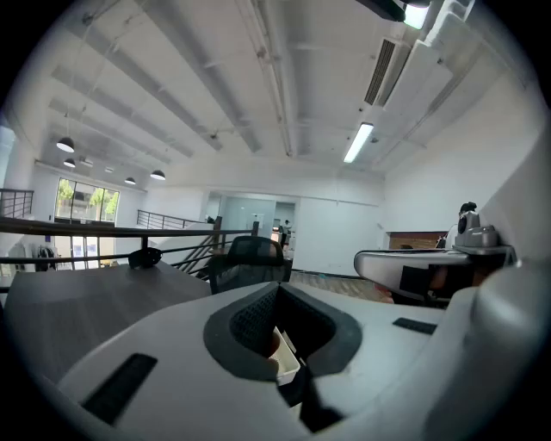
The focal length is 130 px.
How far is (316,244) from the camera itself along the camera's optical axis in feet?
12.682

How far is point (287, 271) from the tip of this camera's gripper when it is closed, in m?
0.811

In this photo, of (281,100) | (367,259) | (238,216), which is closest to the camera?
(367,259)

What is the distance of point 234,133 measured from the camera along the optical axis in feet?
11.007

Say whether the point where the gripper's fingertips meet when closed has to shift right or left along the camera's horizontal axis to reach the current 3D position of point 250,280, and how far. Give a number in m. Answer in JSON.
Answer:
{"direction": "left", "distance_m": 0.198}

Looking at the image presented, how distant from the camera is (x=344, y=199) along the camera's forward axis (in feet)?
12.600

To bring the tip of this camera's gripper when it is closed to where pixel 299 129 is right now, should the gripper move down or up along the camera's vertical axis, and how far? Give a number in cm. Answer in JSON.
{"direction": "up", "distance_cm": 238.7}

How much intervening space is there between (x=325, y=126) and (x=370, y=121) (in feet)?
3.322

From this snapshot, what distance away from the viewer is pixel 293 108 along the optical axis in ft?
7.210

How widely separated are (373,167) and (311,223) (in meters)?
2.857

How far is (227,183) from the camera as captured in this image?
430.0 centimetres

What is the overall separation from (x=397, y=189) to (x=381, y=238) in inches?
62.67

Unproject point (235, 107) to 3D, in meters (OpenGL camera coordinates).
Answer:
(-1.069, 2.668, -2.400)

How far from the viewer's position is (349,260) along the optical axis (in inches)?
143.96

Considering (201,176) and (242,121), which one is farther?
(201,176)

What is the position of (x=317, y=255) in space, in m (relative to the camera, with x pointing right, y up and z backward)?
(1.093, -1.042, -3.829)

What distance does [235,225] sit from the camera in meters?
5.560

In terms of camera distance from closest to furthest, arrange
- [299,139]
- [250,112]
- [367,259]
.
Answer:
[367,259] < [250,112] < [299,139]

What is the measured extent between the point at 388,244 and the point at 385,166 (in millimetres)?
2491

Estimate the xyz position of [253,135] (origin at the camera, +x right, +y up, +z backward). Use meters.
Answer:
(-0.818, 2.535, -3.434)

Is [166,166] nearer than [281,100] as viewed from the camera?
No

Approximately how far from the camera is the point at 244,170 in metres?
4.275

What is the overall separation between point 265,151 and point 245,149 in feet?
2.322

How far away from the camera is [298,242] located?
3.958m

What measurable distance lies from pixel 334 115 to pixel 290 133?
1160 millimetres

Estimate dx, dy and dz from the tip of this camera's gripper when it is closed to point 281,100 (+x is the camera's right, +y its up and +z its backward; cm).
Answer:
(-1.1, 234.1, -184.8)

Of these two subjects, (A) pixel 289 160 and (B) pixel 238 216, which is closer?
(A) pixel 289 160
